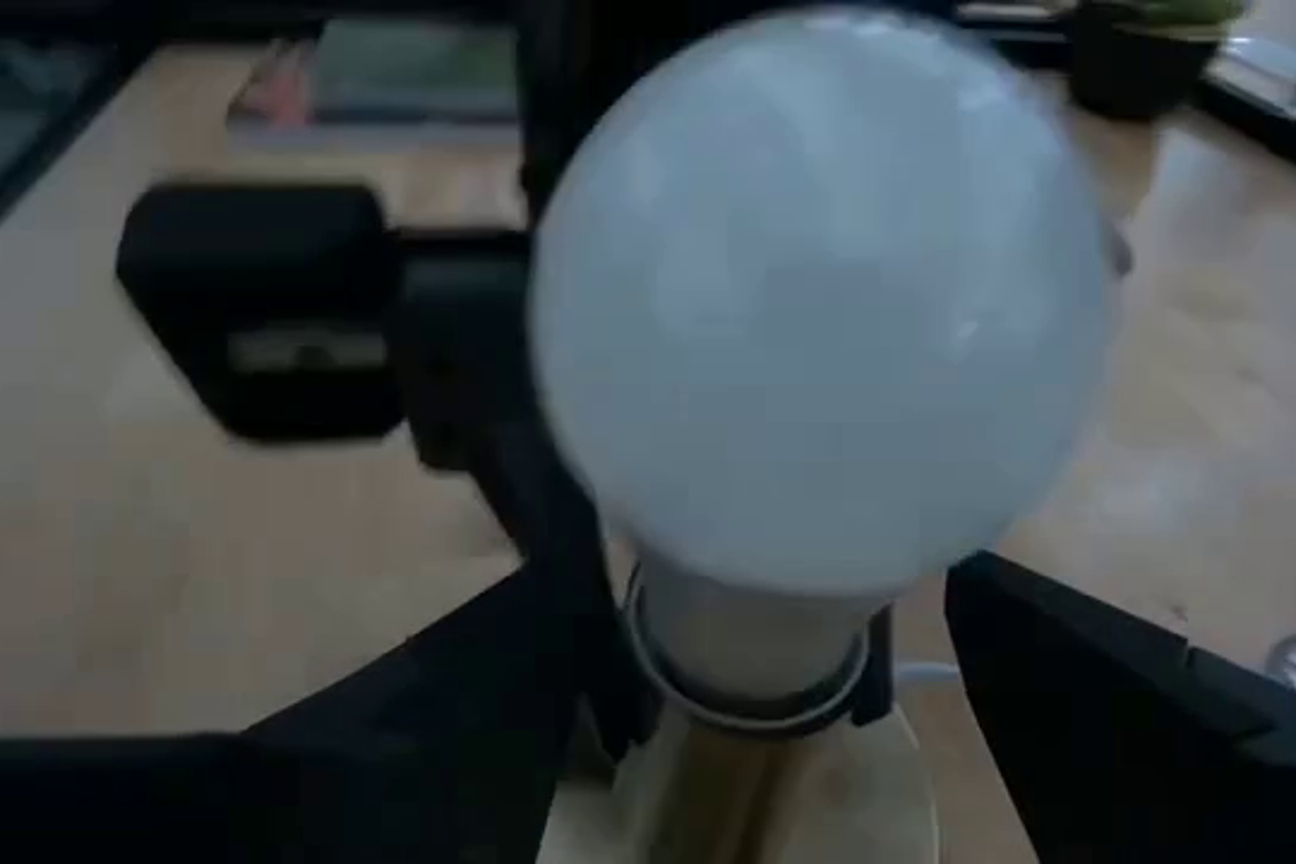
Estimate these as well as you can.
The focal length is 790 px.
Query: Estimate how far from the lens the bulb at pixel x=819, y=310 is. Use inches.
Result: 2.2 in
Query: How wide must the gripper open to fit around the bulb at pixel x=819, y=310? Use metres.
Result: 0.046 m
